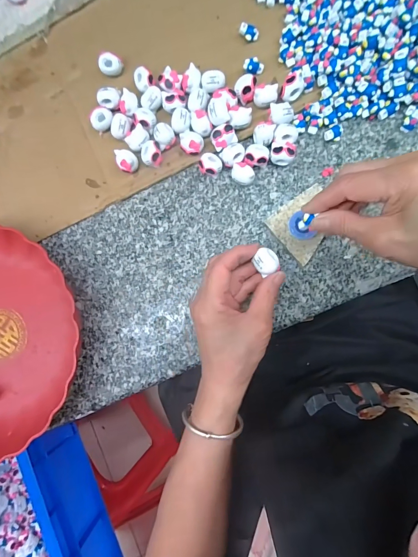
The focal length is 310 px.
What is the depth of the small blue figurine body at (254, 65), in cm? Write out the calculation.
Opposite edges: (242, 66), (264, 66)
Actual size ≈ 2.3 cm
Size in pixels = 264 - 242 = 22 px
Depth = focal length * actual size / size in pixels = 310 * 2.3 / 22 = 32.4 cm
